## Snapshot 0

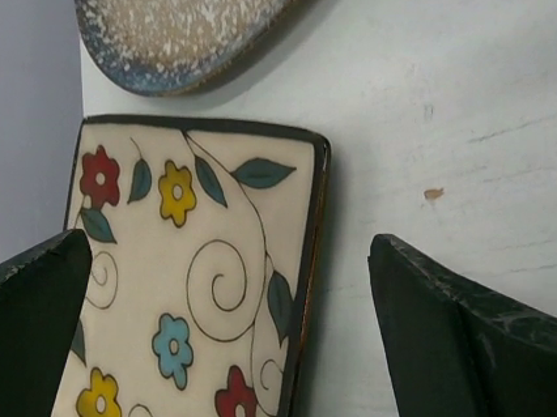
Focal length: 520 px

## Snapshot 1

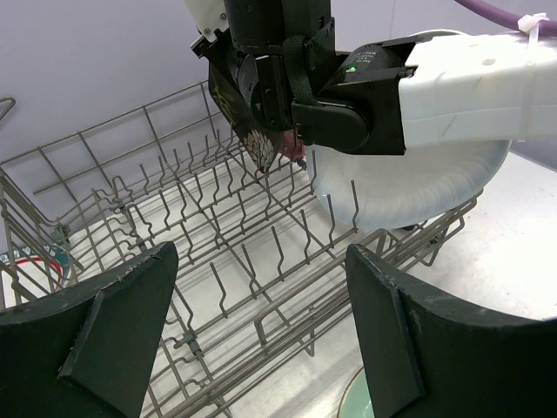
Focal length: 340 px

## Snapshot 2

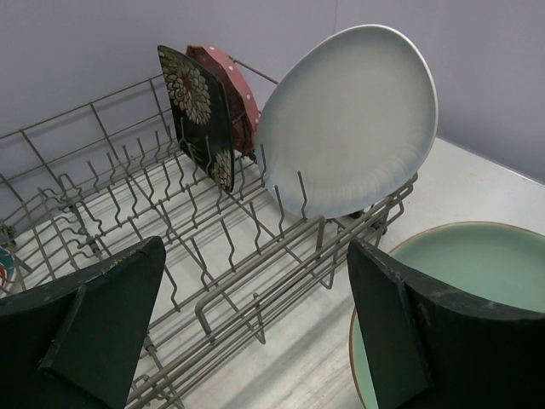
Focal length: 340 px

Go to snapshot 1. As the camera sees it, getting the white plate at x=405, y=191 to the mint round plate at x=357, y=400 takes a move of 7.0 cm left, 23.2 cm down and 4.7 cm back.
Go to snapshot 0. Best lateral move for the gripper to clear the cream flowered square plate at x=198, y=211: right.
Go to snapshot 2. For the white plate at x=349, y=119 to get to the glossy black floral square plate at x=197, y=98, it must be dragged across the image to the left.
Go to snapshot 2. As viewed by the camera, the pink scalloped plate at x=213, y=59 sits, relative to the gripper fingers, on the left.
